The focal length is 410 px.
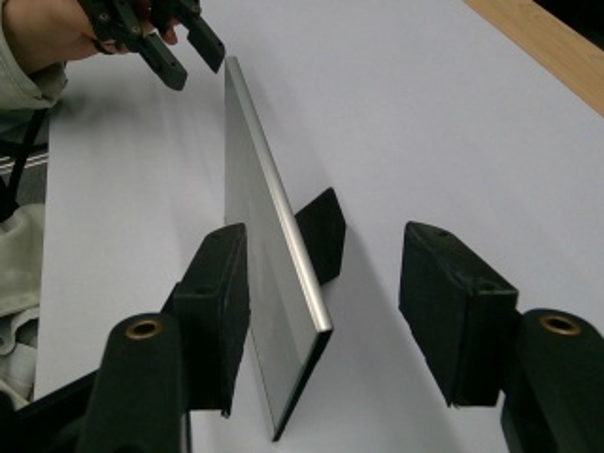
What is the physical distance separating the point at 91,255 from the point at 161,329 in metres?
0.306

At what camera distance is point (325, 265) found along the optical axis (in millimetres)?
304

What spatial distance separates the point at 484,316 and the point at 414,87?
1.264 ft

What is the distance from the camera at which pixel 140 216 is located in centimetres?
35.1

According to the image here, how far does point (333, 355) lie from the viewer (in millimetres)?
272

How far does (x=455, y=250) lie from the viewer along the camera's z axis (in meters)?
0.085

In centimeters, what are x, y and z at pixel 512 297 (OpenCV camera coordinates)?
(3.5, 1.2, 7.0)

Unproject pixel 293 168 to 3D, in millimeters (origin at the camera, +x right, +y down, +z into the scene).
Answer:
(-8, -51, 367)

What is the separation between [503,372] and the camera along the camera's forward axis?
0.242 feet

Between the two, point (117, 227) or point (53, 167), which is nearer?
point (117, 227)

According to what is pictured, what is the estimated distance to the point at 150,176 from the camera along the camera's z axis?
0.376 meters

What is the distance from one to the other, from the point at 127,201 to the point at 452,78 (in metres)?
0.338

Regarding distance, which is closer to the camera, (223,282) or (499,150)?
(223,282)

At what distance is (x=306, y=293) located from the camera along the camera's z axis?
0.130 m

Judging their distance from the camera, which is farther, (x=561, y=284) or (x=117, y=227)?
(x=117, y=227)

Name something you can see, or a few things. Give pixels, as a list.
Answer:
- black back leg (319, 231)

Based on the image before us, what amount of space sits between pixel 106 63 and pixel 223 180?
0.250 meters

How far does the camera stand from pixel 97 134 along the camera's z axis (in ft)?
1.355
